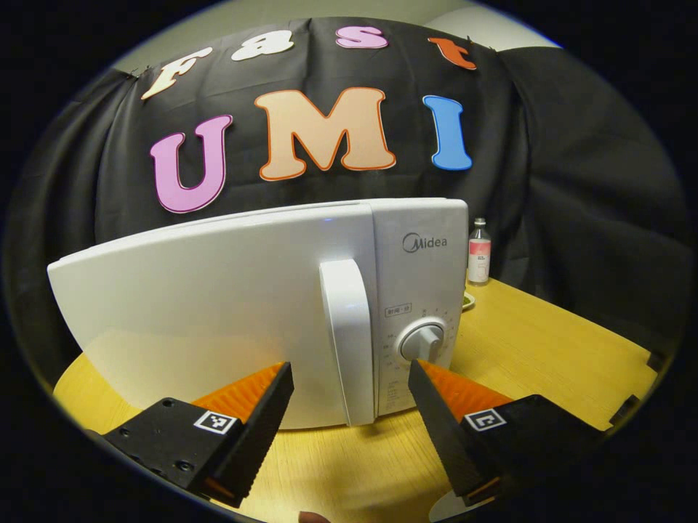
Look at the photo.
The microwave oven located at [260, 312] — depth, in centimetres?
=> 13.2 cm, roughly.
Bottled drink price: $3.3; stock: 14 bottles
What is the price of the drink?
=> $3.3
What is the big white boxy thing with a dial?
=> A microwave oven
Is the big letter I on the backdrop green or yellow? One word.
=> Blue
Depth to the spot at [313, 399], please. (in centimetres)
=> 16.0 cm, roughly.
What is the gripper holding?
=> Nothing
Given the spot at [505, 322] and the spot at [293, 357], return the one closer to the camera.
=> The spot at [293, 357] is the nearer one.
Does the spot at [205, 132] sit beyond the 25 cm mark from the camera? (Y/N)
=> Y
